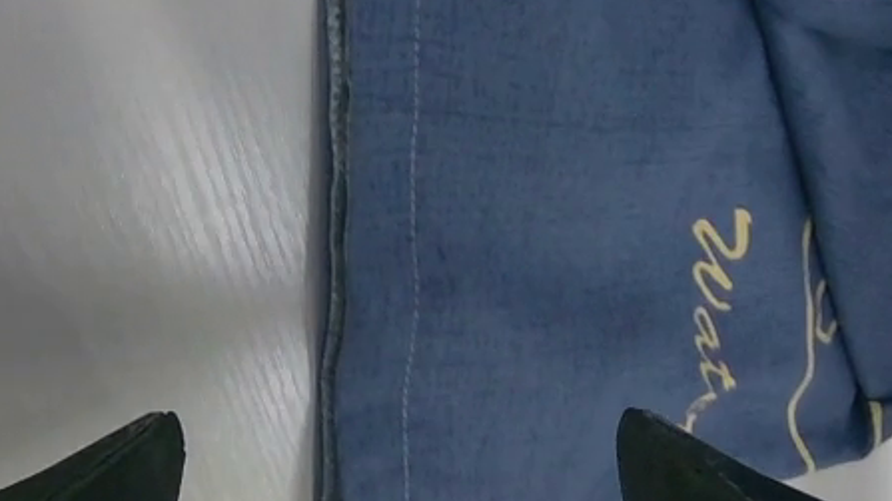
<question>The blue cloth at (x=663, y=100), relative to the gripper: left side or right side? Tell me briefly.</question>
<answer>From what I can see, right.</answer>
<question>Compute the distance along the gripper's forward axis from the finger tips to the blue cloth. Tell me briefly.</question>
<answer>11.5 cm along the approach axis.</answer>
